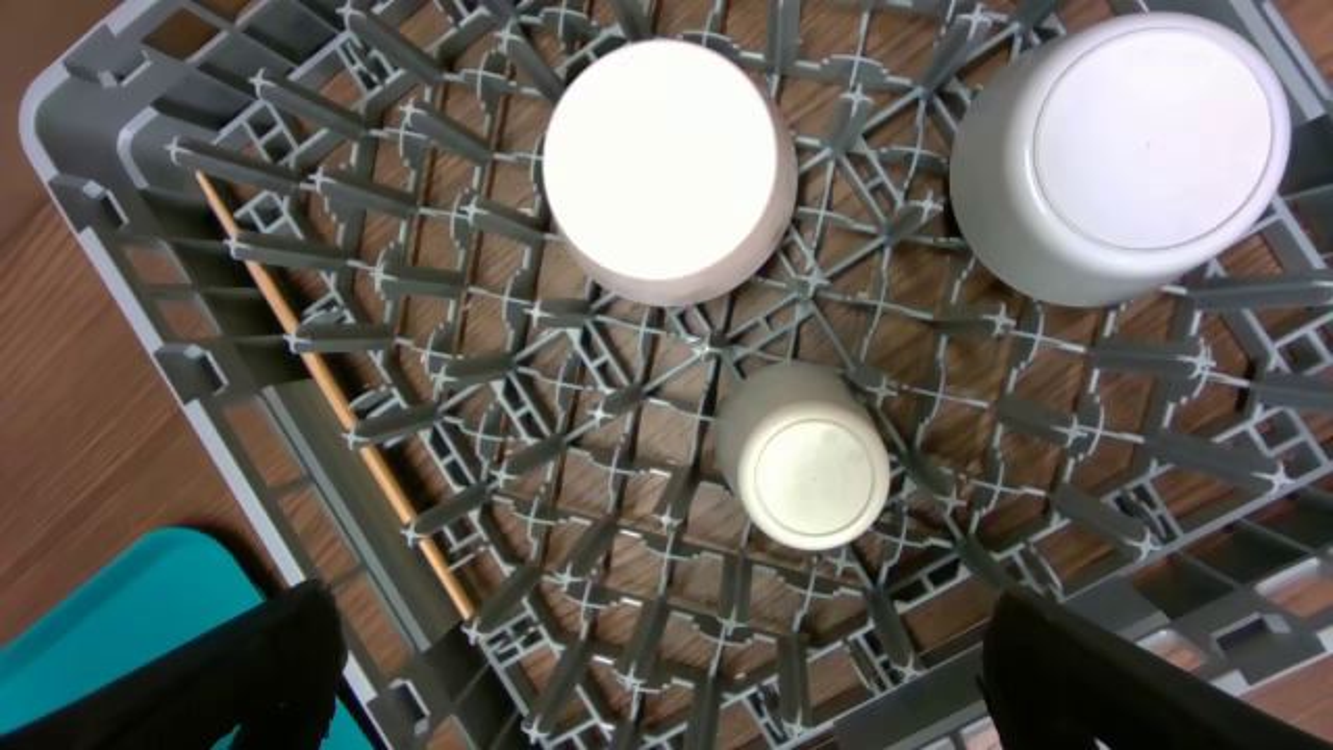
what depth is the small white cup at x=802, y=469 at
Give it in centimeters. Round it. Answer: Approximately 25 centimeters.
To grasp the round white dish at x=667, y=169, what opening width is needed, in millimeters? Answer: Approximately 101 millimeters.
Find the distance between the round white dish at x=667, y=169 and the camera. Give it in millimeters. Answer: Approximately 277 millimeters.
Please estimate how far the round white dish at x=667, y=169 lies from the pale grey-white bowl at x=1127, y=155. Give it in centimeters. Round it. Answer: Approximately 17 centimeters.
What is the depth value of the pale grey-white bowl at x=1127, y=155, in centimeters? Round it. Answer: Approximately 25 centimeters.
